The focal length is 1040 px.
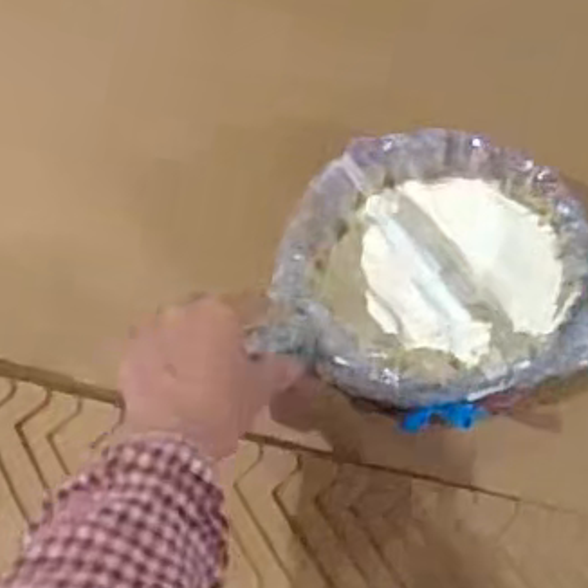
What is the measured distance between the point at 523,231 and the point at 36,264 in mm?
375

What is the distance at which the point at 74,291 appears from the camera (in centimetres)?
82.6

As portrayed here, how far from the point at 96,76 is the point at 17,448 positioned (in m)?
0.356

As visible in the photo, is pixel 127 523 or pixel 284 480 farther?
pixel 284 480

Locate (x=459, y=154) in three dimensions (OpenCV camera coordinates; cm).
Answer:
(11.3, -9.5, 71.0)

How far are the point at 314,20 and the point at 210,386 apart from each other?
0.441m

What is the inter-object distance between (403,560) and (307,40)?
0.443 meters

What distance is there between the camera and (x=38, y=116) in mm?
854

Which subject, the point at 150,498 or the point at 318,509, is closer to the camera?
the point at 150,498

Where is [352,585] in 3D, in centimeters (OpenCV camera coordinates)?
(3.5, 17.3, 61.2)

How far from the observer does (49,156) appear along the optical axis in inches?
33.28

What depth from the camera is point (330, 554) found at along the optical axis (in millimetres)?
621

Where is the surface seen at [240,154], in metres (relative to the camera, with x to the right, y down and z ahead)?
(-0.041, -0.110, 0.841)

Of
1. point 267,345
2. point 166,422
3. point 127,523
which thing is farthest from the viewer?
point 267,345

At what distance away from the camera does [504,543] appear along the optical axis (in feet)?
2.102

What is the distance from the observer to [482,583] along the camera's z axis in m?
0.623

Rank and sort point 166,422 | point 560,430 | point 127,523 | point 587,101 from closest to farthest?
point 127,523, point 166,422, point 560,430, point 587,101

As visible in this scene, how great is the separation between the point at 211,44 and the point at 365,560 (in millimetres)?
458

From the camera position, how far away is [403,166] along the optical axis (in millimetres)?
711

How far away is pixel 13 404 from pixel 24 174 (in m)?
0.249

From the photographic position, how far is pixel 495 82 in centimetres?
79.7

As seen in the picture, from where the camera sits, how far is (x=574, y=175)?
0.765 metres
